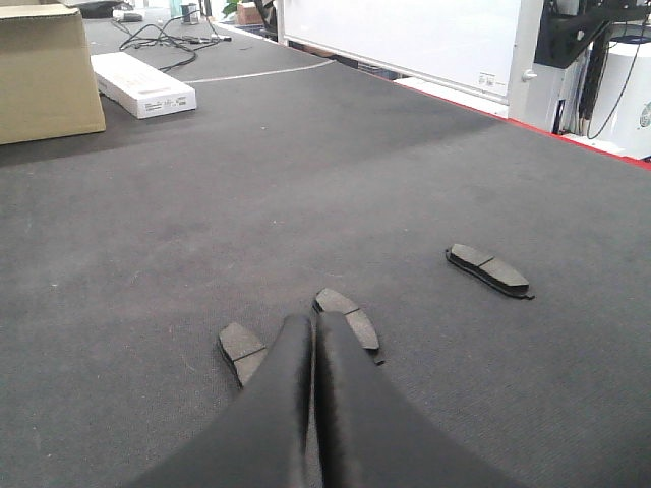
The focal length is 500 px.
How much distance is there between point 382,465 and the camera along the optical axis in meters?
0.067

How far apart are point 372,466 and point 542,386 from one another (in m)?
0.435

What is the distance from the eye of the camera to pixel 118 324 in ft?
1.695

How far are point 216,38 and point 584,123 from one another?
4.660 ft

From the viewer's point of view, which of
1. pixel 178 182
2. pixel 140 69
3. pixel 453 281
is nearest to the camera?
pixel 453 281

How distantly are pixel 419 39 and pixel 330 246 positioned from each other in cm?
88.9

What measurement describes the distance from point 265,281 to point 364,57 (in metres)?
1.156

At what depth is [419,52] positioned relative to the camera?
1333 millimetres

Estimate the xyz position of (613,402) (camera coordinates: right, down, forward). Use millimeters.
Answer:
(254, 152, 426)

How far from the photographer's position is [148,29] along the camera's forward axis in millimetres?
2290

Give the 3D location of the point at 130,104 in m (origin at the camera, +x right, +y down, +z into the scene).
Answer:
(-0.415, -0.269, 1.152)

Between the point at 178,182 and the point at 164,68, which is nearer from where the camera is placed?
the point at 178,182

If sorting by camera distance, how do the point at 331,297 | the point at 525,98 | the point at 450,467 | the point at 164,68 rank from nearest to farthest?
the point at 450,467, the point at 331,297, the point at 525,98, the point at 164,68

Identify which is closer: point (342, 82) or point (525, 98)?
point (525, 98)

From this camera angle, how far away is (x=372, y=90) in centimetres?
131.6

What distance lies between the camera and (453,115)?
112.1 centimetres

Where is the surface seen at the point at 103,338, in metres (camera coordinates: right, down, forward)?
(-0.207, 0.115, 0.500)

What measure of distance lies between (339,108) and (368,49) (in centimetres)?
44.0

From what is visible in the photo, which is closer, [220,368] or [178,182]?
[220,368]

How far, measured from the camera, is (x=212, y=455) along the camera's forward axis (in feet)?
0.229

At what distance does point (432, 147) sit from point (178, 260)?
54.4 centimetres

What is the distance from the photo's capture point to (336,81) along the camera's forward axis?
141.5cm

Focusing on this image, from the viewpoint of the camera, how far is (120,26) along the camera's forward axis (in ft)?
8.051
